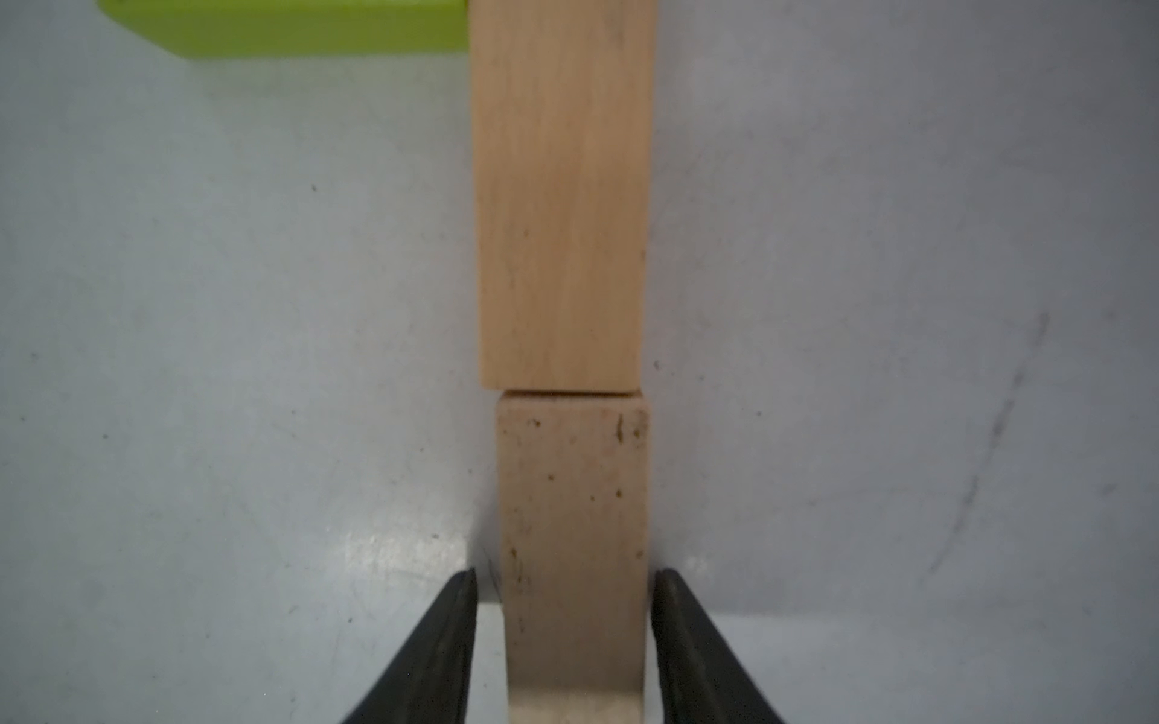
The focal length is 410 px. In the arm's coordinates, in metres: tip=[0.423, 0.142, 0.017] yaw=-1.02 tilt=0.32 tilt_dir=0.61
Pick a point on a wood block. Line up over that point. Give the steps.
Wood block: at (561, 56)
Spot straight below the gripper: (566, 592)
Gap right in the picture ≈ 0.000 m
Gap up in the picture ≈ 0.099 m
Picture right, in the arm's axes = (cos(yaw), sin(yaw)) = (cos(-1.02), sin(-1.02)) = (0.523, -0.852)
Picture up, in the arm's axes = (-sin(yaw), cos(yaw)) = (0.852, 0.523)
Move = gap right · picture right + gap up · picture up = 0.000 · (0.523, -0.852) + 0.099 · (0.852, 0.523) = (0.084, 0.052) m
Target = tip + move = (0.423, 0.142) + (0.084, 0.052) = (0.507, 0.194) m
Distance to move = √(0.084² + 0.052²) = 0.099 m
Lined up before moving (within 0.02 m)? 0.099 ≥ 0.02, so no
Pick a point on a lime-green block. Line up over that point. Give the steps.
Lime-green block: at (199, 28)
Spot straight below the gripper: (566, 592)
Gap right in the picture ≈ -0.063 m
Gap up in the picture ≈ 0.107 m
Picture right, in the arm's axes = (cos(yaw), sin(yaw)) = (cos(-1.02), sin(-1.02)) = (0.523, -0.852)
Picture up, in the arm's axes = (-sin(yaw), cos(yaw)) = (0.852, 0.523)
Move = gap right · picture right + gap up · picture up = -0.063 · (0.523, -0.852) + 0.107 · (0.852, 0.523) = (0.058, 0.110) m
Target = tip + move = (0.423, 0.142) + (0.058, 0.110) = (0.481, 0.252) m
Distance to move = √(0.058² + 0.110²) = 0.124 m
Lined up before moving (within 0.02 m)? 0.124 ≥ 0.02, so no
